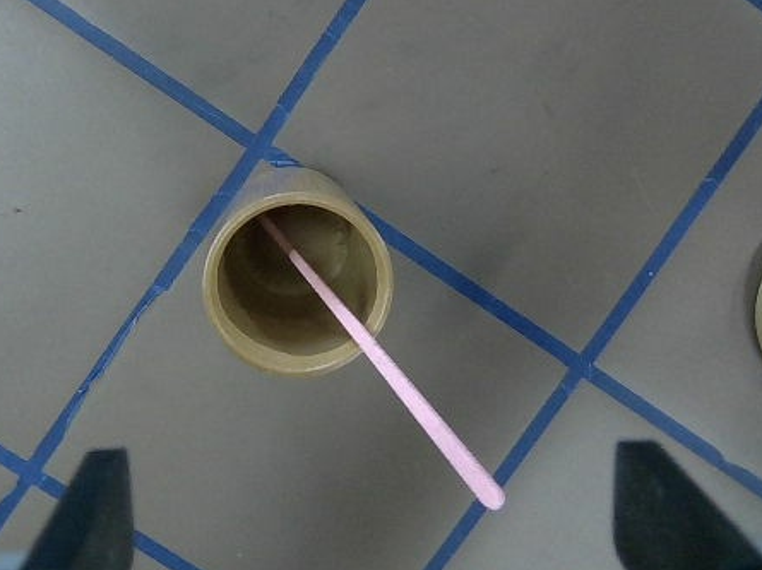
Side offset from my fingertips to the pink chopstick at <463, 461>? Right by 4.1 centimeters
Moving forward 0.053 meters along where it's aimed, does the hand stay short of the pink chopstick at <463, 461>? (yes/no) Yes
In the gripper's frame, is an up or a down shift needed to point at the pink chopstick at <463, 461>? Down
